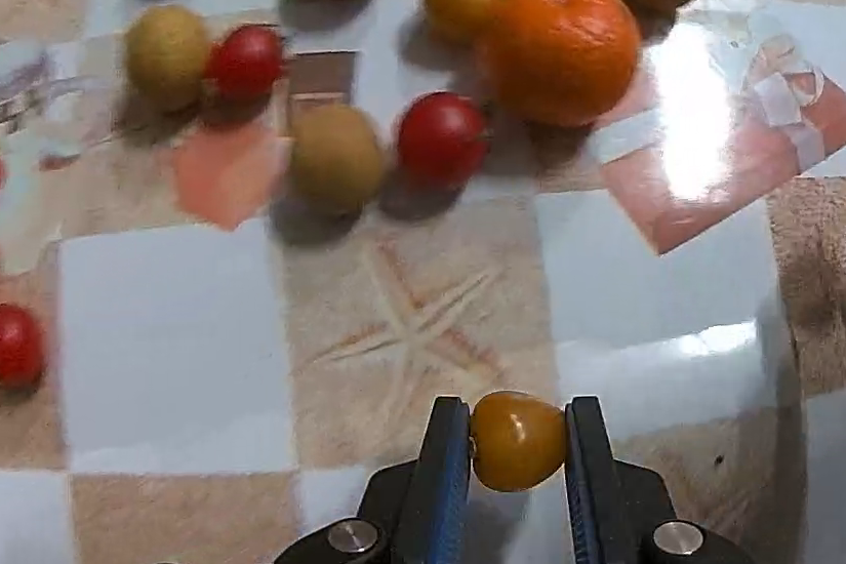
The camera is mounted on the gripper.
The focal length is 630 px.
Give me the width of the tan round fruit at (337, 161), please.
approximately 0.9 inches

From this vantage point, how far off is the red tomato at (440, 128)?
approximately 5.6 inches

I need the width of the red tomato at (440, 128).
approximately 0.8 inches

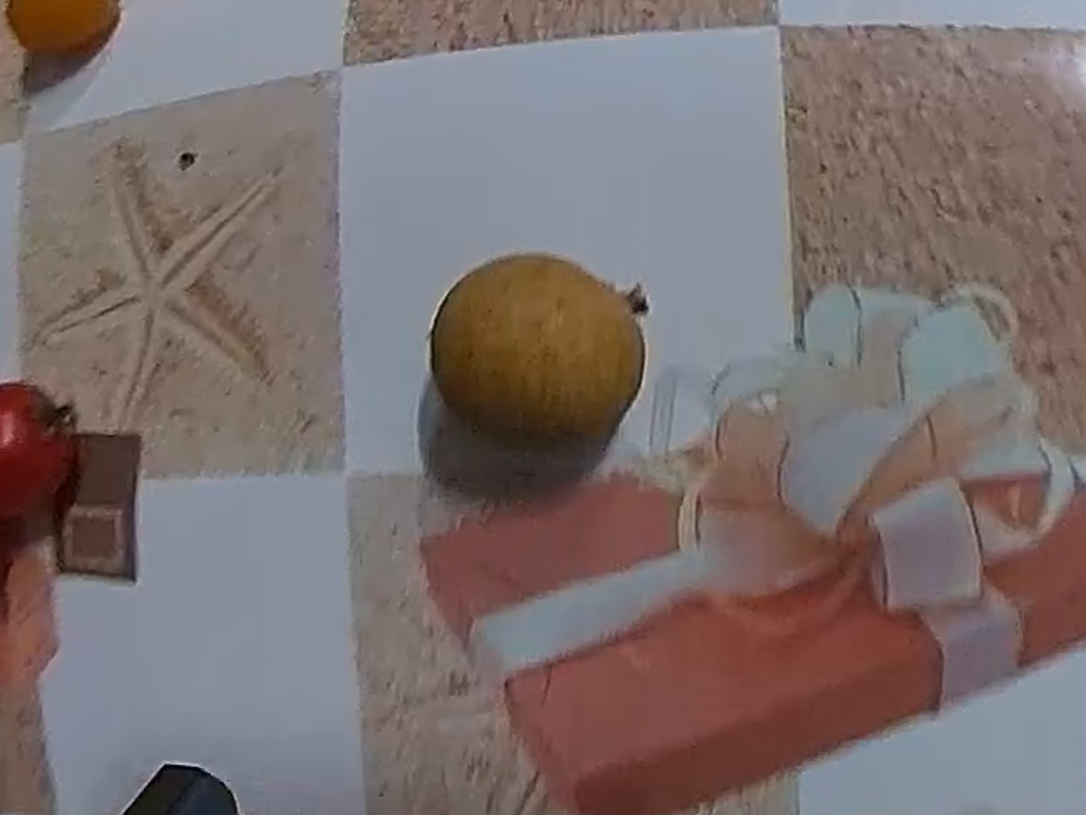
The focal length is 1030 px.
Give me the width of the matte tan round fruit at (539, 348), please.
approximately 1.0 inches

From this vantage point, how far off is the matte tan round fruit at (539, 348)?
approximately 4.8 inches

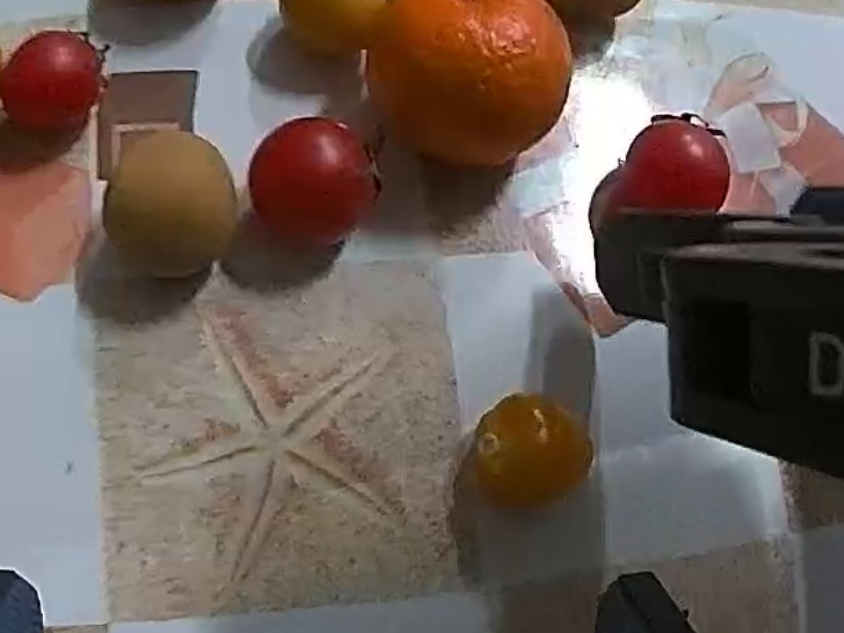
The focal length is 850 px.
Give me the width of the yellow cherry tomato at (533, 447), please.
approximately 0.8 inches

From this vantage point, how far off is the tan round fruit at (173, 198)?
approximately 5.5 inches

